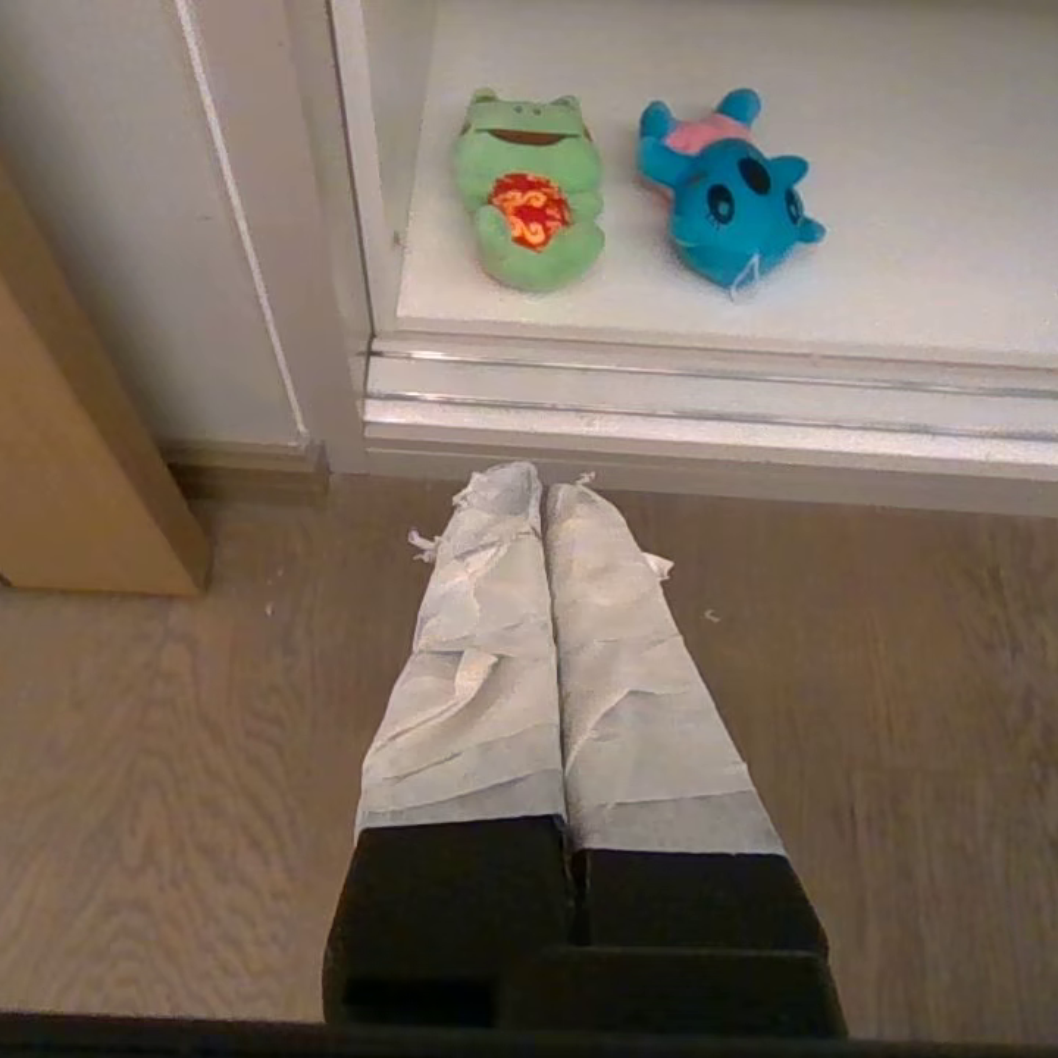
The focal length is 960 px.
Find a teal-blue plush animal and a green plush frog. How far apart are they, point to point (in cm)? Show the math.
Teal-blue plush animal: pixel (738, 210), depth ≈ 73.3 cm
Green plush frog: pixel (529, 171), depth ≈ 76.8 cm
Offset across the image ≈ 16.4 cm
Depth offset = 76.8 - 73.3 = 3.5 cm
Total distance = √(offset across the image² + depth offset²) = √(16.4² + 3.5²) = 16.8 cm
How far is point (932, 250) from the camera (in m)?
0.816
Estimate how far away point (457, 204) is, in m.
0.847
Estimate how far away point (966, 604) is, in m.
0.759
